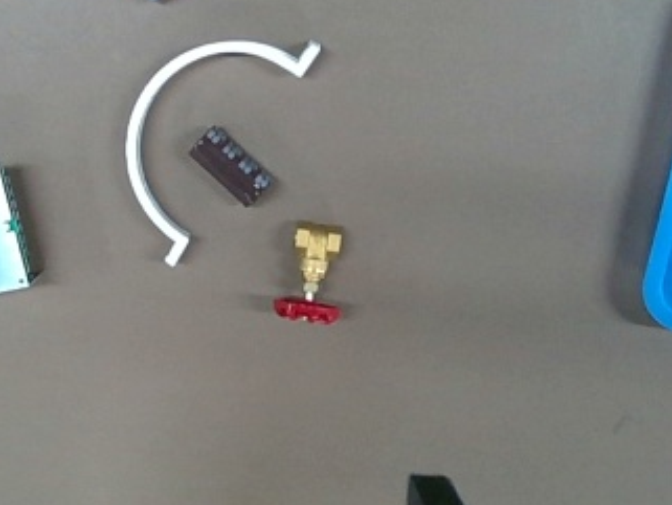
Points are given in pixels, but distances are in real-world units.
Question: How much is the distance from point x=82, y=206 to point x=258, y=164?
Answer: 143mm

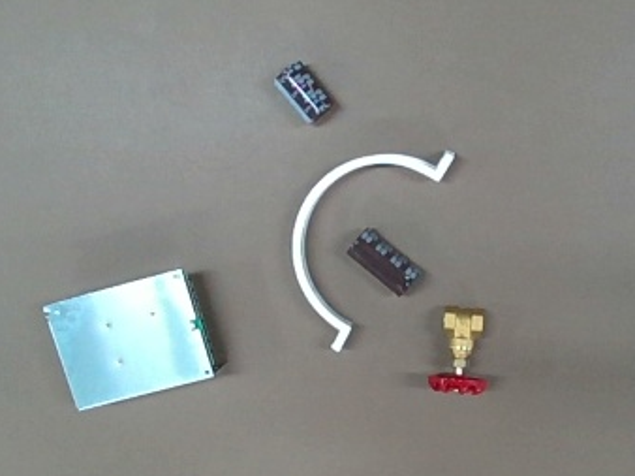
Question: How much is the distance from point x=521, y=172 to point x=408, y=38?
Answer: 151mm

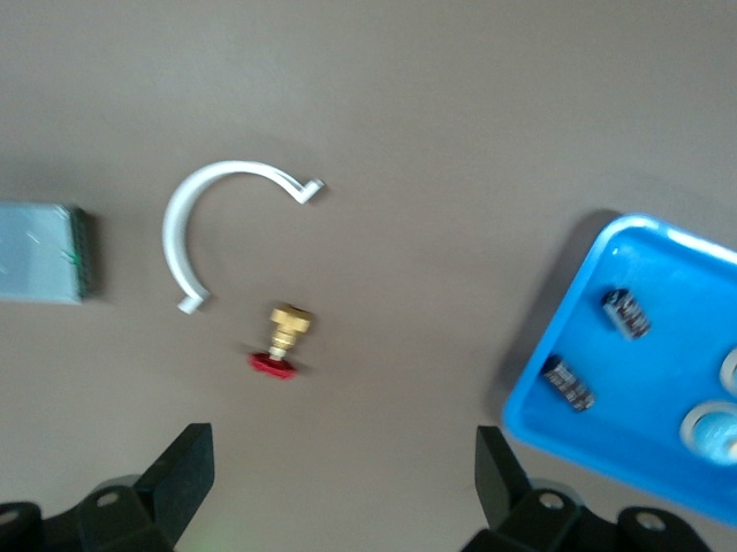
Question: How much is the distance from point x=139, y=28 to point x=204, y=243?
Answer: 214mm

